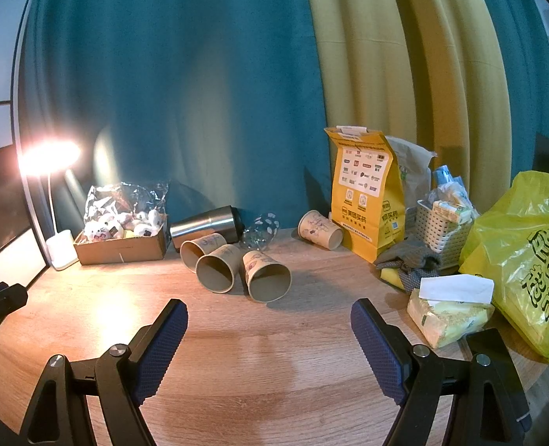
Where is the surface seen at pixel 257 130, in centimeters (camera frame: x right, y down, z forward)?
(-3.8, -21.8, 53.8)

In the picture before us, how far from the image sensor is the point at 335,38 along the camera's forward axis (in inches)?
17.74

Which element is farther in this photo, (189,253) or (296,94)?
(296,94)

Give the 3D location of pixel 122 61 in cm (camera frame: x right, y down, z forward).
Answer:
(-36.1, -39.8, 39.8)

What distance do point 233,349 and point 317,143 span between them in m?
0.499

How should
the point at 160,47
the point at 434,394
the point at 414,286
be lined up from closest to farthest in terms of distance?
the point at 434,394
the point at 414,286
the point at 160,47

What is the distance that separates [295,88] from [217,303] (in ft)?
1.625

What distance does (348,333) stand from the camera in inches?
11.93

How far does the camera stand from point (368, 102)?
504 millimetres

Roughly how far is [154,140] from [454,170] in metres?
0.763

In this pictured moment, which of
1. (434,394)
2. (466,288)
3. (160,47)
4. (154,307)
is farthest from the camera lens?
(160,47)

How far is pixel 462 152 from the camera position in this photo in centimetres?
44.7

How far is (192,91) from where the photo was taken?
477 mm

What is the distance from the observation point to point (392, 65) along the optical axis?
0.454 m

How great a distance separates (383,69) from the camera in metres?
0.462

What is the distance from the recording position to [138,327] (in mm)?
316

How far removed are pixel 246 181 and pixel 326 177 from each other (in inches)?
8.35

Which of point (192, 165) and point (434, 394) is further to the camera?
point (192, 165)

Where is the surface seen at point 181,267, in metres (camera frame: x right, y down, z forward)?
(-0.197, 0.093, 0.479)

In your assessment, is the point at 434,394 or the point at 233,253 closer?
the point at 434,394

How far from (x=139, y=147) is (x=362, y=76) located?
0.568 metres

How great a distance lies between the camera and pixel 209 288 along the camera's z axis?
0.407 metres

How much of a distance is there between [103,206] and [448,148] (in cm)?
89.8
